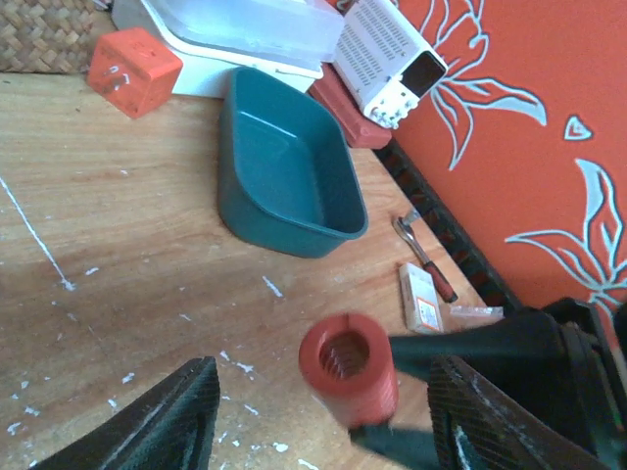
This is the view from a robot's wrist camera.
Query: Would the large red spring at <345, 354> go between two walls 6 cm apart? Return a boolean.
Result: true
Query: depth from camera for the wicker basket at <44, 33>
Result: 0.318 m
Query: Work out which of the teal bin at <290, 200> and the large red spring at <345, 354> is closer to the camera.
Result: the large red spring
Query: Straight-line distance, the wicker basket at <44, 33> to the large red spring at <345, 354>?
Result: 0.371 m
